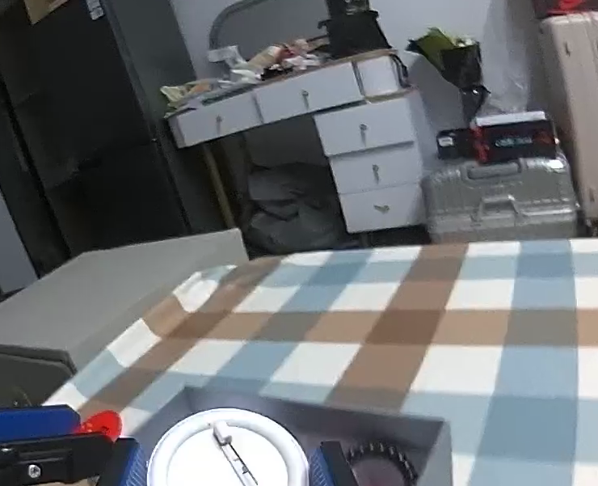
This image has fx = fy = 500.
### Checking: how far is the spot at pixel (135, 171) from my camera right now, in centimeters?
Maybe 213.5 cm.

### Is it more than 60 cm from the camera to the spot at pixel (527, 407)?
no

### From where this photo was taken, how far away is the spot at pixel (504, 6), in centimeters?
About 176.2 cm.

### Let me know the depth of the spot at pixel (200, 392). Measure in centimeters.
I'd say 31.0 cm.

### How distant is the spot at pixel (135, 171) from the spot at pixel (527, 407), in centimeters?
Around 207.9 cm.

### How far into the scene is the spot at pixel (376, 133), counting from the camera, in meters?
It's roughly 1.724 m from the lens.

